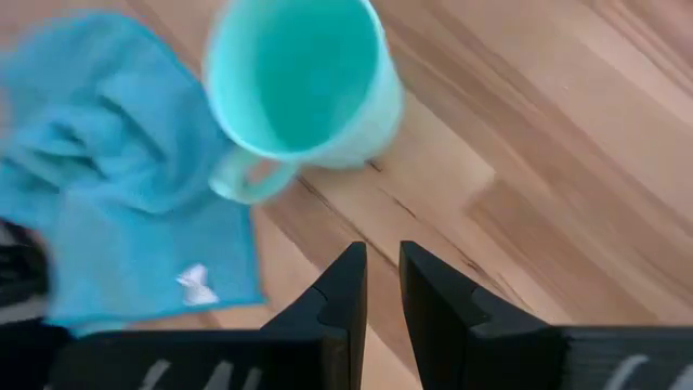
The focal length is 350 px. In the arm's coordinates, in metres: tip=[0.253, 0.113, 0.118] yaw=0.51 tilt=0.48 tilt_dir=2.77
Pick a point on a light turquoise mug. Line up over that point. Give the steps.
Light turquoise mug: at (298, 80)
Spot straight below the gripper: (429, 225)
Error right in the image ~ -0.082 m
Error up in the image ~ 0.095 m
Image right, in the arm's axes = (cos(yaw), sin(yaw)) = (cos(0.51), sin(0.51)) = (0.873, 0.488)
Image up, in the arm's axes = (-sin(yaw), cos(yaw)) = (-0.488, 0.873)
Move = error right * image right + error up * image up = -0.082 * (0.873, 0.488) + 0.095 * (-0.488, 0.873) = (-0.118, 0.043) m
New position = tip + move = (0.253, 0.113) + (-0.118, 0.043) = (0.135, 0.156) m
Distance to move = sqrt((-0.118)**2 + 0.043**2) = 0.126 m
Lined up already (within 0.02 m)? 0.126 >= 0.02, so no
